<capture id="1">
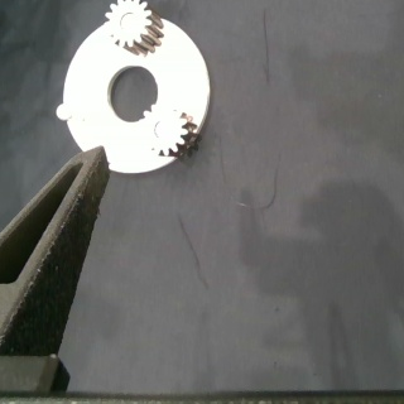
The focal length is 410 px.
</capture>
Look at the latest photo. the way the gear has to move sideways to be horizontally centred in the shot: right.
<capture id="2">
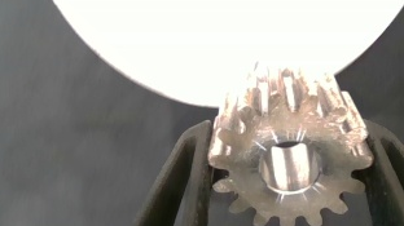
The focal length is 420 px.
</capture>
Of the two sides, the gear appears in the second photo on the right.
